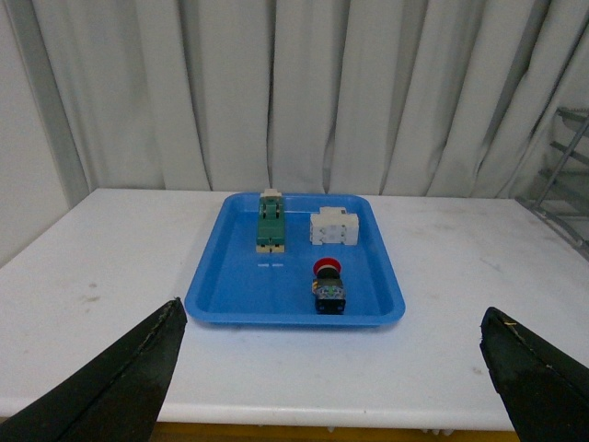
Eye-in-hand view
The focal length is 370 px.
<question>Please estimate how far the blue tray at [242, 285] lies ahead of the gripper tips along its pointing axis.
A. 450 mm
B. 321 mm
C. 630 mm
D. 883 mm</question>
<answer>B. 321 mm</answer>
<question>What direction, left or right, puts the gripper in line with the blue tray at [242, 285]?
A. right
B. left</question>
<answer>B. left</answer>
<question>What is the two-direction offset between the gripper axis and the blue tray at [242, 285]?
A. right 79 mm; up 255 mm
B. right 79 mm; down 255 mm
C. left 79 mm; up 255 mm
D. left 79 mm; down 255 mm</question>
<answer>D. left 79 mm; down 255 mm</answer>
